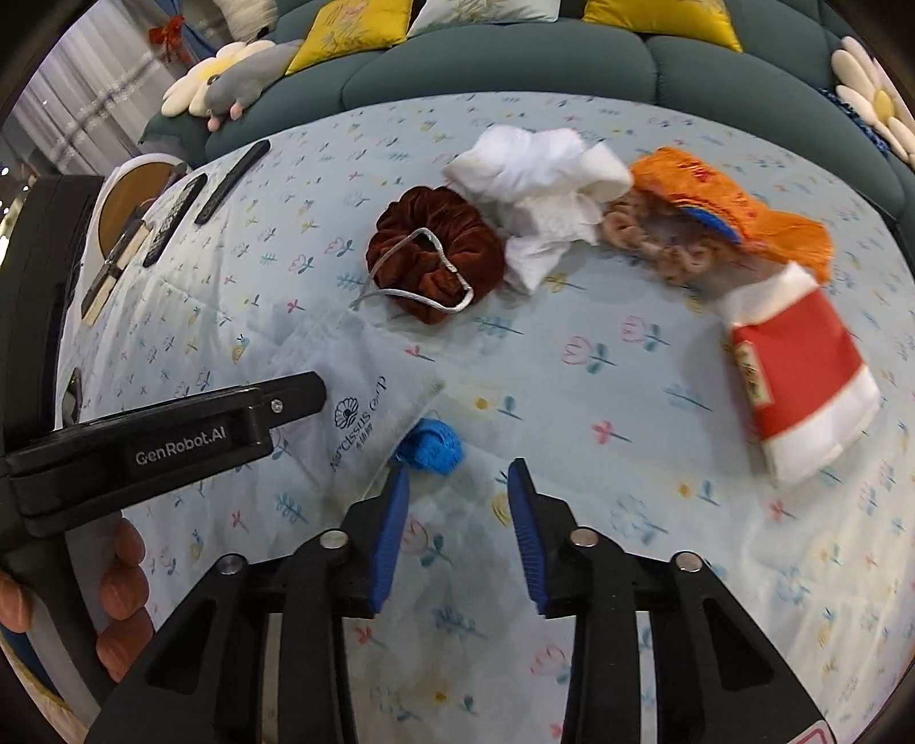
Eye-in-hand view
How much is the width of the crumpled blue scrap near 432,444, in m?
Probably around 0.023 m.
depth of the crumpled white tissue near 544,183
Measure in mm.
It's 149 mm away.
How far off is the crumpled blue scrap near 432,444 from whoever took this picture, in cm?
Roughly 13.4 cm from the viewpoint.
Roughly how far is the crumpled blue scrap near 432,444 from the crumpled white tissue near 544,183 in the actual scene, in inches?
Looks like 5.2 in.
